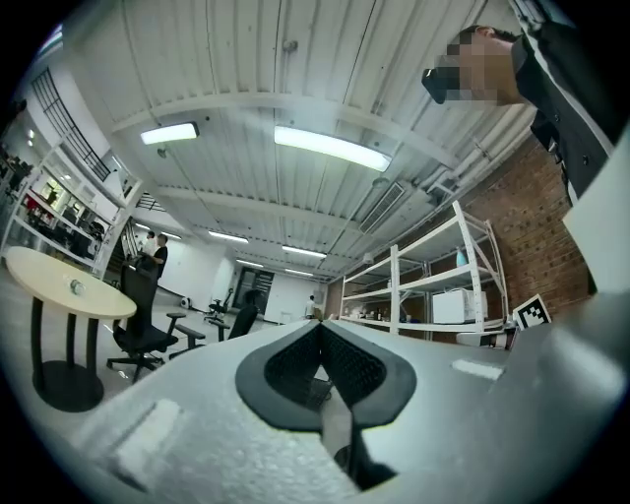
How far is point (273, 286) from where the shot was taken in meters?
5.297

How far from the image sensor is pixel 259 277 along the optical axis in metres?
5.379

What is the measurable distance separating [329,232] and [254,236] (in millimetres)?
2362

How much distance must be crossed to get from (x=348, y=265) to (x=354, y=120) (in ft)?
14.853

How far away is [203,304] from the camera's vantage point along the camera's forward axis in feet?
13.490

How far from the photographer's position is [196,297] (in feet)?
13.452

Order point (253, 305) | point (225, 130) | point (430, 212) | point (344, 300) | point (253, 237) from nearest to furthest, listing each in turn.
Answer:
point (253, 305) < point (225, 130) < point (430, 212) < point (344, 300) < point (253, 237)

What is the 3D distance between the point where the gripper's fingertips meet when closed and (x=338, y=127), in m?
1.874

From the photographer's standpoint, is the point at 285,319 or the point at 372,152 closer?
the point at 372,152

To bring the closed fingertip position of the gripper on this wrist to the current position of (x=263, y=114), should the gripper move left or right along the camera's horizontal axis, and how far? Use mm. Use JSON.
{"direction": "left", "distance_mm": 611}

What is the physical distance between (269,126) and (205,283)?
16.640 feet

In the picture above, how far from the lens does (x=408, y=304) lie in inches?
79.92

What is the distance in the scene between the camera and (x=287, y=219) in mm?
3223

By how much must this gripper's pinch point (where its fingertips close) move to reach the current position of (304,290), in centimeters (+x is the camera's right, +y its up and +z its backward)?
(-48.1, -160.5, -542.9)

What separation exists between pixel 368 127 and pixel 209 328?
4.960 m

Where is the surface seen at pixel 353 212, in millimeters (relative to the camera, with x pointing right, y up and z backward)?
(639, 618, -2501)

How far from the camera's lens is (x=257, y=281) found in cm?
533.1

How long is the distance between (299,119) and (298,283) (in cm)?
511.1

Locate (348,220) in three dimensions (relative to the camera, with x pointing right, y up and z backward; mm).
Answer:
(584, 507, -2663)

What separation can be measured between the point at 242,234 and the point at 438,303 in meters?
4.823

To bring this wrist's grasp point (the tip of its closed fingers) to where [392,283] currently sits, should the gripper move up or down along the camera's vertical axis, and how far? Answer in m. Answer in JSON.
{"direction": "down", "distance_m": 0.392}

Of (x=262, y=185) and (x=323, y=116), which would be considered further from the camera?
(x=262, y=185)

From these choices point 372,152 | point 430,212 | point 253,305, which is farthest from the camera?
point 430,212

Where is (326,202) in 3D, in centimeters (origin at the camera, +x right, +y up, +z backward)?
(16.5, 80.8, -257.3)

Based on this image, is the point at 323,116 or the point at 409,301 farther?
the point at 409,301

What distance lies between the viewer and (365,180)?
6.540ft

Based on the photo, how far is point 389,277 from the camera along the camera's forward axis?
8.920ft
